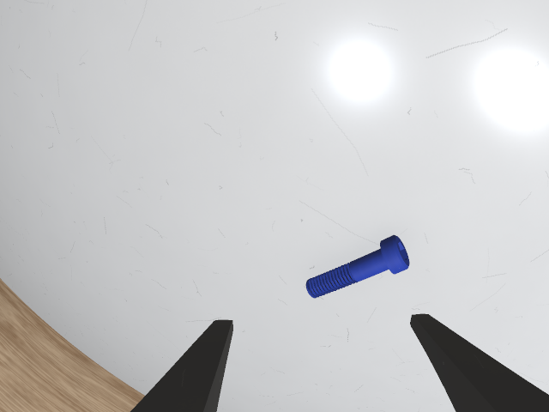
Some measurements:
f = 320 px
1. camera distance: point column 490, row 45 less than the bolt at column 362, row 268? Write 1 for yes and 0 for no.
1
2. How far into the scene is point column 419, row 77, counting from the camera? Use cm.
Around 11.3 cm.
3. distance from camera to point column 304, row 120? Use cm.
Around 13.6 cm.
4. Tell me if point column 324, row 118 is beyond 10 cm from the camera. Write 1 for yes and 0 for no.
1
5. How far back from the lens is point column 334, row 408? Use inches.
Around 10.7 in.
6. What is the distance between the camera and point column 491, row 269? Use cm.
Around 14.8 cm.
